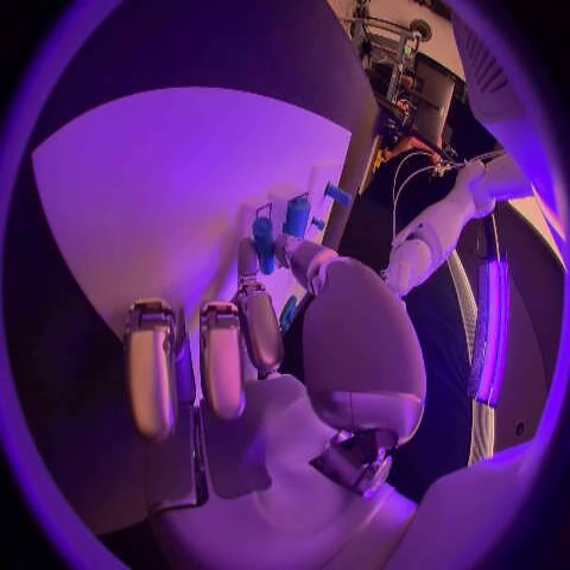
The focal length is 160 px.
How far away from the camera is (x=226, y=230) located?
11.3 centimetres

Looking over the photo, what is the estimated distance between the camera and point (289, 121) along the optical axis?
0.367ft

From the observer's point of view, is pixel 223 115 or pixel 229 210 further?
pixel 229 210

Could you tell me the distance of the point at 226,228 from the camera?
11.2 cm

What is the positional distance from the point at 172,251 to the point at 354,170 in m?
0.48

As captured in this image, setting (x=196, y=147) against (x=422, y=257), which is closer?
(x=196, y=147)

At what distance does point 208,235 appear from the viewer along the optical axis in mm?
101

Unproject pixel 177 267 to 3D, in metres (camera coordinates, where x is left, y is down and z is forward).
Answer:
(0.066, -0.008, 0.089)

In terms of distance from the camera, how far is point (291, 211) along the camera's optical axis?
139 millimetres

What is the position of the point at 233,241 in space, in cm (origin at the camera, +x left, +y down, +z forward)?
(3.9, -2.7, 12.5)

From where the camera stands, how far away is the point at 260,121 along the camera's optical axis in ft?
0.30

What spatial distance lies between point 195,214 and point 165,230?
0.065 ft

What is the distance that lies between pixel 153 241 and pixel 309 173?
17.9 centimetres

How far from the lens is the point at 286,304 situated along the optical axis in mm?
352

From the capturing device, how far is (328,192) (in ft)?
0.75

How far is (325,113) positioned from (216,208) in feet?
0.55

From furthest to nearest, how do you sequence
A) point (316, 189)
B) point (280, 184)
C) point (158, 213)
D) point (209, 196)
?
point (316, 189) → point (280, 184) → point (209, 196) → point (158, 213)

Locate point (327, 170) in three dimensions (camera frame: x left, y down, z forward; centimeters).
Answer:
(-7.2, -14.2, 22.1)

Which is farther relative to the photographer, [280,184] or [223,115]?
[280,184]

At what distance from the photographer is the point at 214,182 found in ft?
0.28

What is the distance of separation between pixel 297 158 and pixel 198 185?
0.11 meters

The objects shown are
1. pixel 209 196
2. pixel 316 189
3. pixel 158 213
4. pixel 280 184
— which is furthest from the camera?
pixel 316 189
